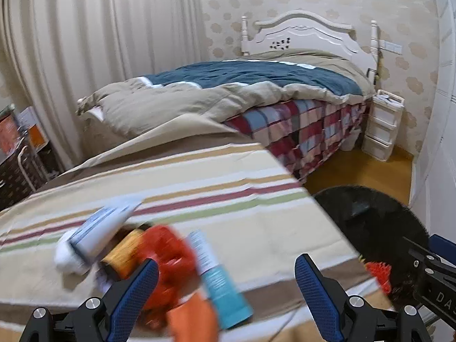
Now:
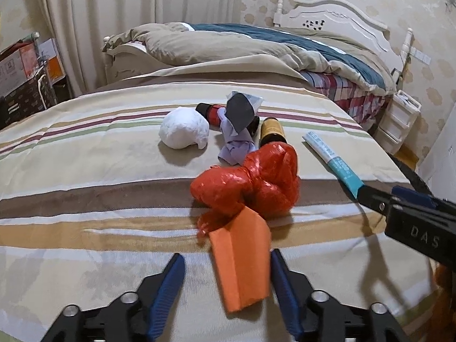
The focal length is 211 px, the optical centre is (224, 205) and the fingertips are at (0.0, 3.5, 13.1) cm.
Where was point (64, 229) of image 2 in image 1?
[13, 335]
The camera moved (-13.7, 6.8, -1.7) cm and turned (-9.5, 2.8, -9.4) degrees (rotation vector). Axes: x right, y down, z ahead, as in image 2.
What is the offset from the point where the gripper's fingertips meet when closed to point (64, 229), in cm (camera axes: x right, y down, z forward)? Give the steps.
Match in image 1: (13, 335)
Lens distortion: too large to triangulate
Depth by eye ≈ 12.7 cm
Right of the camera ≈ -12.3 cm
Down from the camera ≈ 1.9 cm
From the fingertips = (right, down, depth) − fingertips = (-12.3, 1.9, 12.7) − (0.0, 3.5, 13.1) = (-12.3, -1.6, -0.4) cm
If I closed now, would that point be between the fingertips? no
